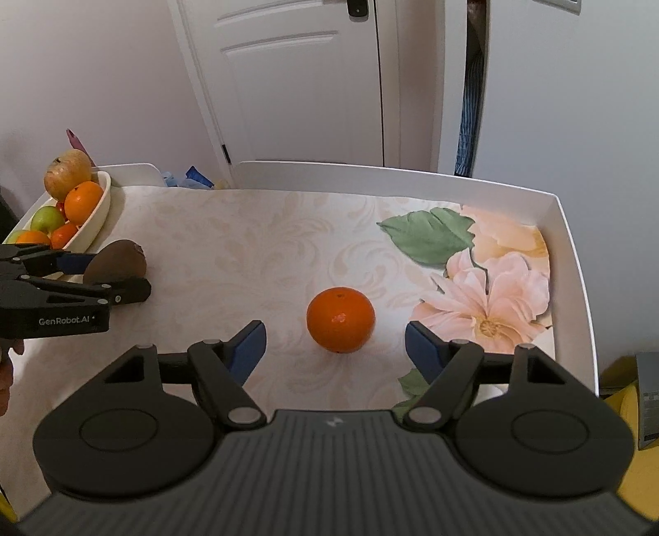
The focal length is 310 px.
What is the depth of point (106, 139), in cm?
79.2
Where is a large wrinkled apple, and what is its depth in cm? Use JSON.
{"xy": [78, 170], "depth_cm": 27.5}
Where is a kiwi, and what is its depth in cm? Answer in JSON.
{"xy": [122, 259], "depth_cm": 20.0}
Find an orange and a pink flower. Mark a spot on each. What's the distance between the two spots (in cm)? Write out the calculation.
Orange: at (340, 315), depth ≈ 15.4 cm
Pink flower: at (493, 309), depth ≈ 17.2 cm
Gap across the image ≈ 9.7 cm
Depth gap = 17.2 − 15.4 = 1.8 cm
Straight-line distance = √(gap across the image² + depth gap²) = √(9.7² + 1.8²) = 9.9 cm
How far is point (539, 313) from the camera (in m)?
0.162
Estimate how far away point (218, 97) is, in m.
1.142
